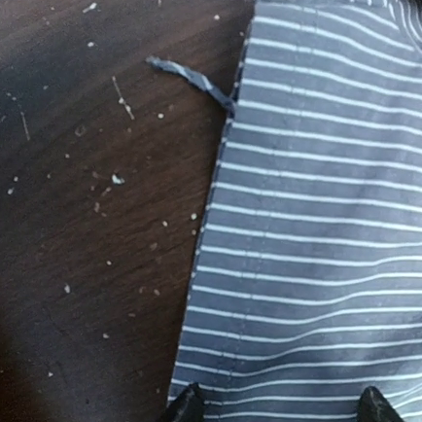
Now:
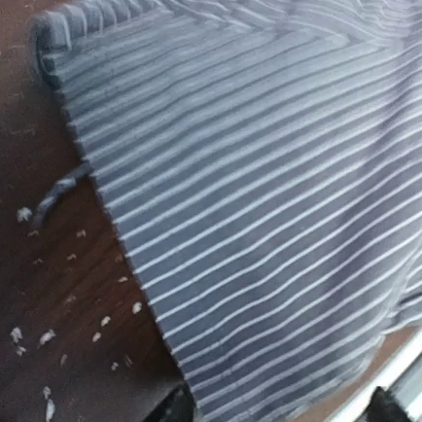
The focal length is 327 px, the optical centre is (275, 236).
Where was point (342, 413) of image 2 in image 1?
out of view
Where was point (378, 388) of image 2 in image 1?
on the gripper
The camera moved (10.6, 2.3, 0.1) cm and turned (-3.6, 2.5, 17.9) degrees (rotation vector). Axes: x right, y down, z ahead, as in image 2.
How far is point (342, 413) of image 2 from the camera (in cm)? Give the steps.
Same point in image 1: out of view, so can't triangulate
Estimated depth ≈ 13.5 cm
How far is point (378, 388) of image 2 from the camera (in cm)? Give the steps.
Same point in image 1: it moves with the camera, so can't triangulate
Estimated depth ≈ 8.8 cm
